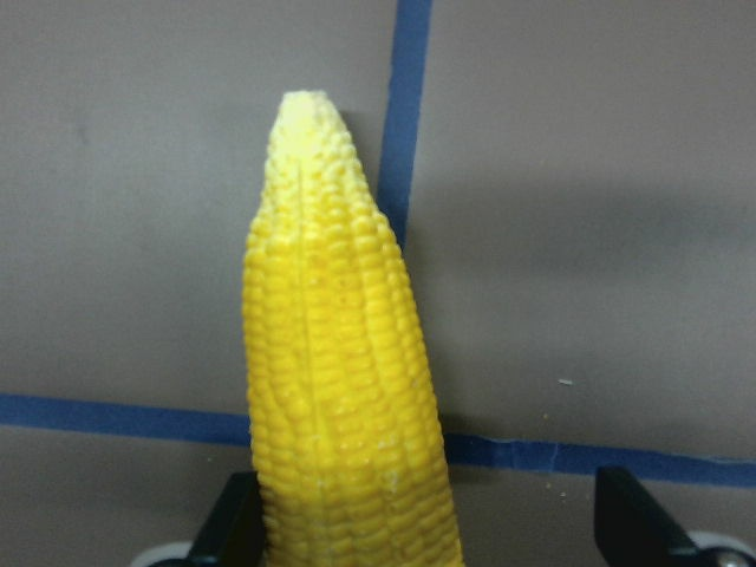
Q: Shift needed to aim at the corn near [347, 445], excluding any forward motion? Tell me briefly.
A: 2.0cm to the left and 2.4cm up, roughly.
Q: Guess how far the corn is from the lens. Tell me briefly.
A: Its depth is about 12.6cm.
